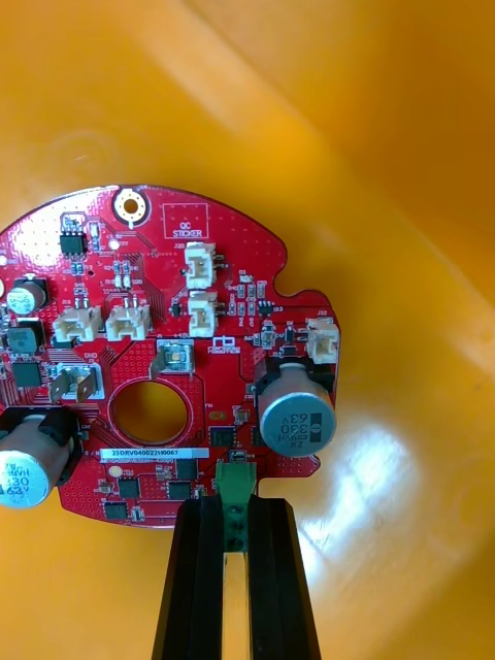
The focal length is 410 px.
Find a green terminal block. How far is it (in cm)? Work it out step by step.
Location: (234, 487)
Opposite edges: (232, 551), (236, 463)
Size in the image = √((236 - 232)² + (551 - 463)²) = 88 px
Real size ≈ 2.0 cm
Distance from the camera = focal length · real size / size in the image = 410 · 2.0 / 88 = 9.3 cm
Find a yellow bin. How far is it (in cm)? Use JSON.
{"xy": [375, 157], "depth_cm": 10.1}
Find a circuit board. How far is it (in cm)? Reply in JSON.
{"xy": [105, 292], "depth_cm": 9.0}
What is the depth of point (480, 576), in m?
0.128
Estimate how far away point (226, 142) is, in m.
0.098
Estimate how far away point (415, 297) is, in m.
0.109
